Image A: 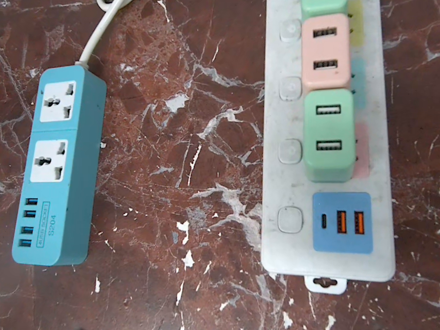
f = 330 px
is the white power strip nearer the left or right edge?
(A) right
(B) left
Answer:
A
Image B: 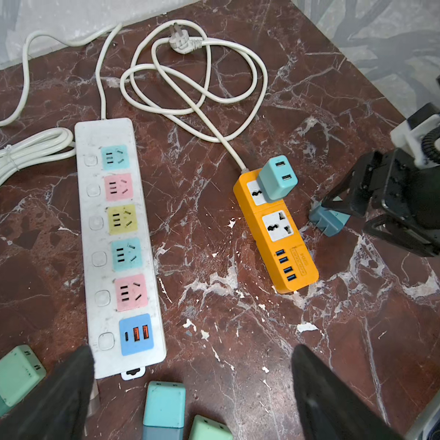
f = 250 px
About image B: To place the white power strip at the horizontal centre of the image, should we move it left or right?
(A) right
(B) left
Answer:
A
